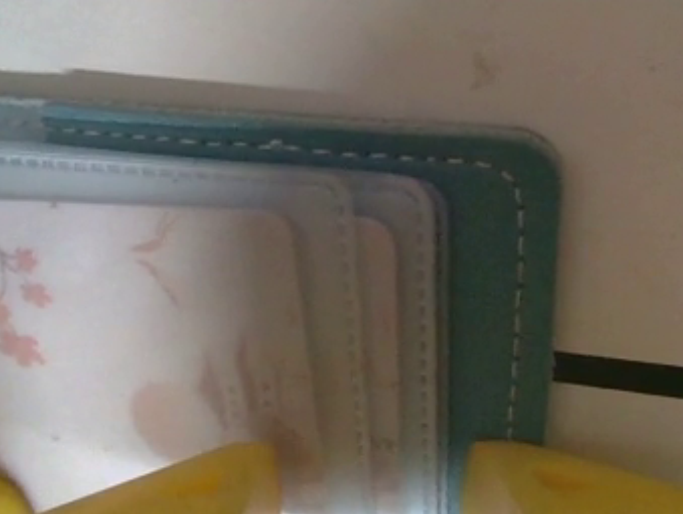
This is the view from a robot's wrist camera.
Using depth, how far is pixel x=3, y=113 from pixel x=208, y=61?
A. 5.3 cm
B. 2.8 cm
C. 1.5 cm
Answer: B.
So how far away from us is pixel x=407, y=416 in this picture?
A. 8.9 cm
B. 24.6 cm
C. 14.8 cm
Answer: A.
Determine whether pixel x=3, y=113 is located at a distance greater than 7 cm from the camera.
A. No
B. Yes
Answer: B.
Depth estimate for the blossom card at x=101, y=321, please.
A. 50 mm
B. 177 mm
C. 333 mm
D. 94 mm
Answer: D.
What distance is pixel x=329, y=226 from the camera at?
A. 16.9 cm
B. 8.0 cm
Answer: B.
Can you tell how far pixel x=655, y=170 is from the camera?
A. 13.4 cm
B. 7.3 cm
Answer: B.
